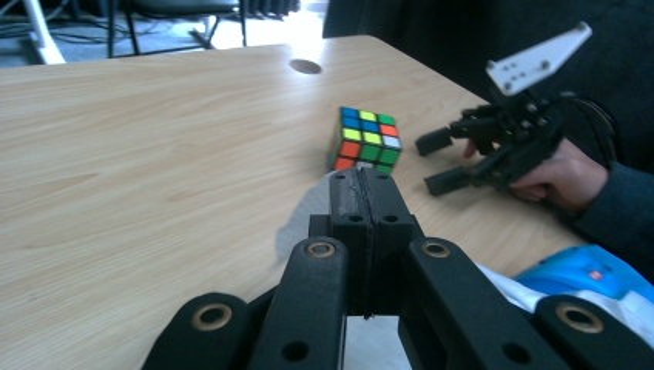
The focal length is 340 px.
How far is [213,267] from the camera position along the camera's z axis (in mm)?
235

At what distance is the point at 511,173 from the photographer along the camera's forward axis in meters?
0.31

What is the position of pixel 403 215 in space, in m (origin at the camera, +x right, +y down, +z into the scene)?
(0.019, 0.007, 0.082)

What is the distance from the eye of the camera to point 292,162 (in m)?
0.34

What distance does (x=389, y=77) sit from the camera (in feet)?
1.80

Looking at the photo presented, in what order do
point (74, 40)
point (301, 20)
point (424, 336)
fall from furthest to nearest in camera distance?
point (301, 20), point (74, 40), point (424, 336)

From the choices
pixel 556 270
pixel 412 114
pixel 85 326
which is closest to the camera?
pixel 85 326

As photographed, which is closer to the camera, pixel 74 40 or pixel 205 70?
pixel 205 70

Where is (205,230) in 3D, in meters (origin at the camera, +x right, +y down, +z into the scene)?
(-0.093, 0.034, 0.255)

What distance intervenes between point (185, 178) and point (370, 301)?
0.25m

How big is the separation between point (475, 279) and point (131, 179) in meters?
0.29

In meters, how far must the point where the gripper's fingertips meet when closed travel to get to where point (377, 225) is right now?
0.04

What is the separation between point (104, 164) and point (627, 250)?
492 millimetres

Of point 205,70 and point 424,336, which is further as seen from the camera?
point 205,70

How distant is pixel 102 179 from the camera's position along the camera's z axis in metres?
0.27

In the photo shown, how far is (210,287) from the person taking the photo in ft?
0.73

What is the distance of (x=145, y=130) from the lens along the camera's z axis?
0.32m

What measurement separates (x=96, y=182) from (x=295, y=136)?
7.48 inches

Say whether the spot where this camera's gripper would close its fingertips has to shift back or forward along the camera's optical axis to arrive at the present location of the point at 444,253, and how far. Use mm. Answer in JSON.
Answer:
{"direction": "back", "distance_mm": 43}

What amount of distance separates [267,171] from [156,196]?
98mm

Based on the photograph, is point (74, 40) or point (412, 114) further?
point (74, 40)

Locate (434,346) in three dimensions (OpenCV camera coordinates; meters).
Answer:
(0.022, 0.032, 0.067)

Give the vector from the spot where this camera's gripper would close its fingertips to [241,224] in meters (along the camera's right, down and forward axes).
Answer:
(-0.078, 0.023, 0.154)

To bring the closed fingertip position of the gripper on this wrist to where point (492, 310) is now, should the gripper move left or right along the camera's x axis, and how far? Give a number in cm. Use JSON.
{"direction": "right", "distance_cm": 1.7}

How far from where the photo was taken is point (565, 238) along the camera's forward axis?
1.145ft

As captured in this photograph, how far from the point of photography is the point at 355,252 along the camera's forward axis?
8.1 centimetres

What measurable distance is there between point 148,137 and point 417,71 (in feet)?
1.52
